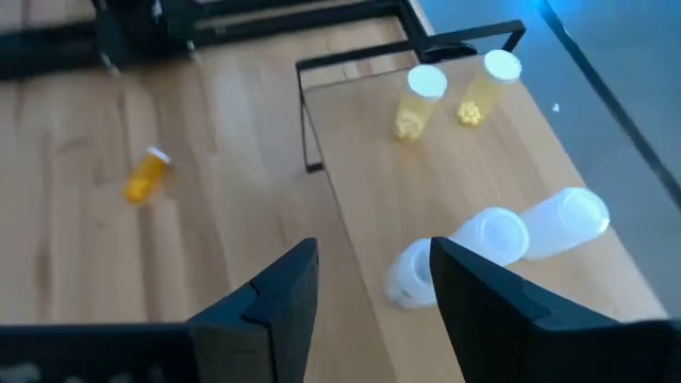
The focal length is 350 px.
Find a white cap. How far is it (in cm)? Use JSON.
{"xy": [502, 63], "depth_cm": 24.0}
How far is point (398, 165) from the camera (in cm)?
27.2
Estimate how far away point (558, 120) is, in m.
1.547
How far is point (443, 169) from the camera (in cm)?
27.3
